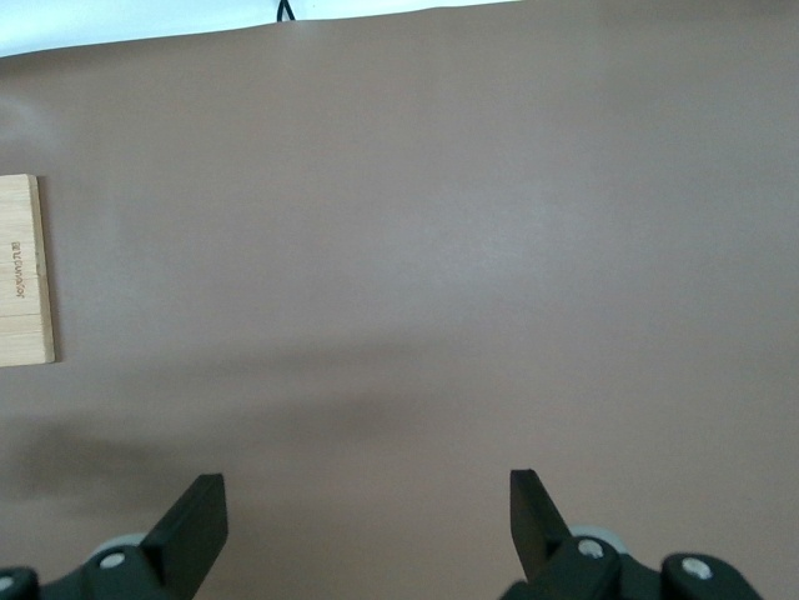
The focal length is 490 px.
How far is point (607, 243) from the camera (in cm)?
60.0
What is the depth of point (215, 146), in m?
0.613
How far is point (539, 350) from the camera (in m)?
0.604
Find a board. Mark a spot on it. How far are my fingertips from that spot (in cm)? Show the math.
Where the fingertips would meet: at (370, 478), depth: about 16.4 cm
Board: at (25, 269), depth: about 60.6 cm
Forward = object depth - fingertip depth = 60.6 - 16.4 = 44.2 cm
Right of the fingertips: about -46.7 cm
Down from the fingertips: about -10.1 cm
Distance = sqrt(forward^2 + right^2 + down^2) = sqrt(44.2^2 + (-46.7)^2 + (-10.1)^2) = 65.1 cm
